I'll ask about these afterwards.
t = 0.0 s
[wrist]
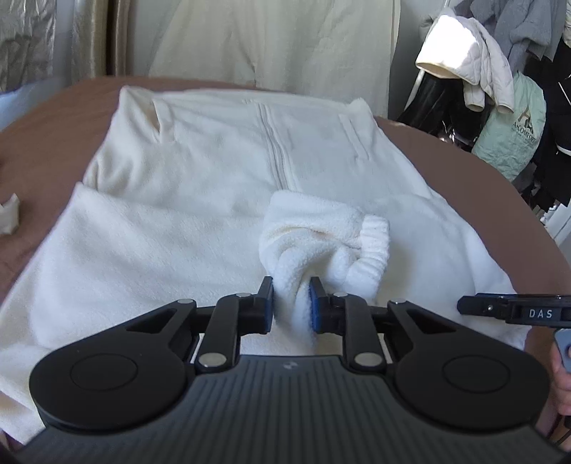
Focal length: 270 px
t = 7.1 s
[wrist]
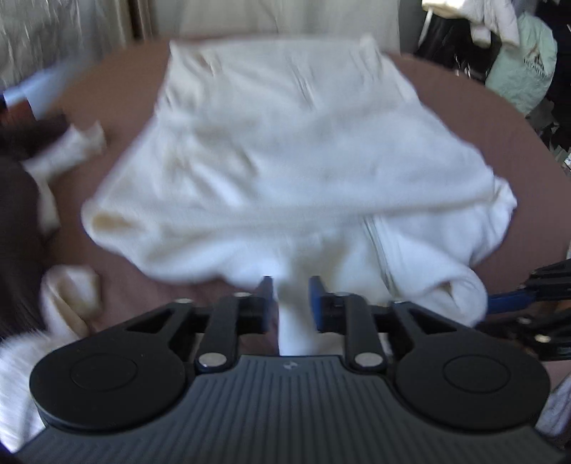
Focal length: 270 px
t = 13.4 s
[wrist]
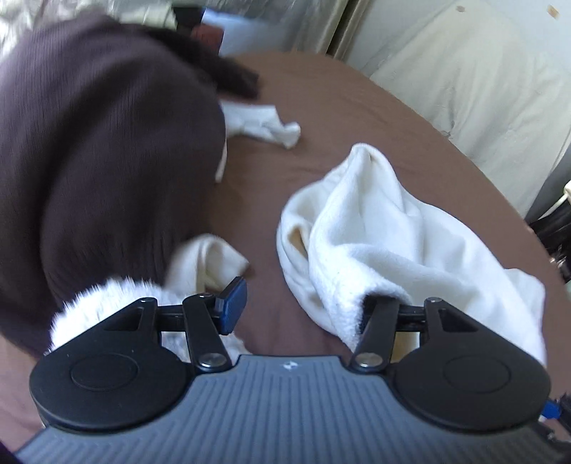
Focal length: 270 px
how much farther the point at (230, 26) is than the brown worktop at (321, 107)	27.5 centimetres
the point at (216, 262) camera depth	23.9 centimetres
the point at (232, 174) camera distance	33.9 centimetres
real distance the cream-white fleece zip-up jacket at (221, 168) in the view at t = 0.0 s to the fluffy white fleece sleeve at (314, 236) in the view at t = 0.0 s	17.7 centimetres
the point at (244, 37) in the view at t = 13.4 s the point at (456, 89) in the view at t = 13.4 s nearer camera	The point at (456, 89) in the view at t = 13.4 s
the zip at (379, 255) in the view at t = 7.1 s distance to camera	22.1 centimetres
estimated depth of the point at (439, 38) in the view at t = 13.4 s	72.0 centimetres
